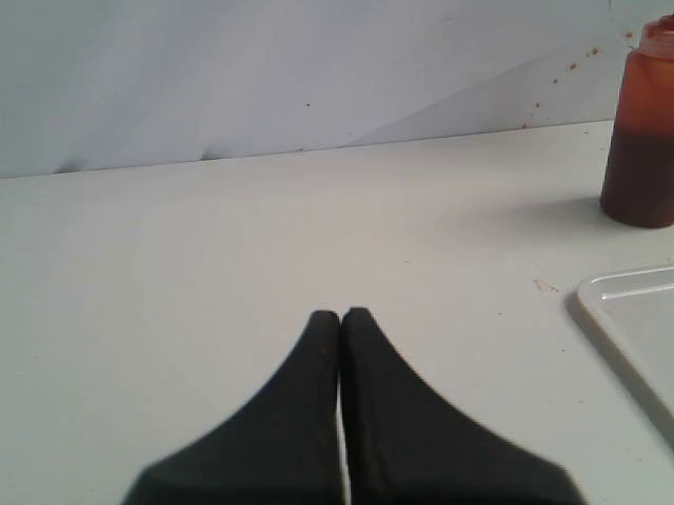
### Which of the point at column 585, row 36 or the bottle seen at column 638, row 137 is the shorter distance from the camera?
the bottle seen at column 638, row 137

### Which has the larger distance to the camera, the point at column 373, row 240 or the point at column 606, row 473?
the point at column 373, row 240

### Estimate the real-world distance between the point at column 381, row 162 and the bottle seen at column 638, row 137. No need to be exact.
28cm

